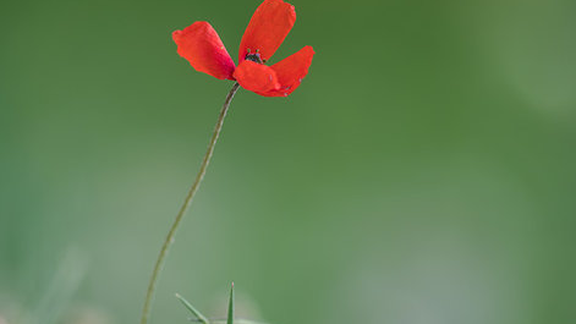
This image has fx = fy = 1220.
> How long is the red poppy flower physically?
3.8cm
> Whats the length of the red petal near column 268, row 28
2.1cm
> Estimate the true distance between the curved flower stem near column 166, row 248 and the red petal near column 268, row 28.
6.9cm
